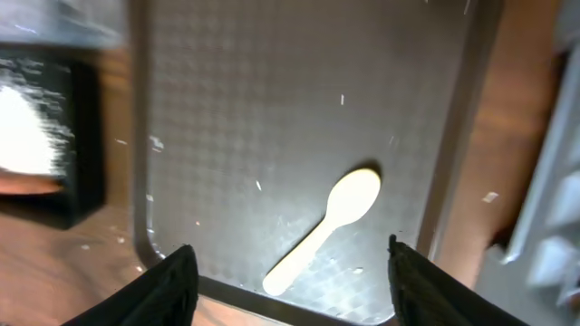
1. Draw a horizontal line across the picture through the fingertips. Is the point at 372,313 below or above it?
below
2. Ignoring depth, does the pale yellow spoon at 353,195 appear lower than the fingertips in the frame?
no
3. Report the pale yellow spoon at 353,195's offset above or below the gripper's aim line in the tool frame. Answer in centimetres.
down: 5.5 centimetres
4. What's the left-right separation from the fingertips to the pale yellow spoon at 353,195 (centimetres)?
right: 5.4 centimetres
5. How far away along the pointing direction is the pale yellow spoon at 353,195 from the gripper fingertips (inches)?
~5.5 inches
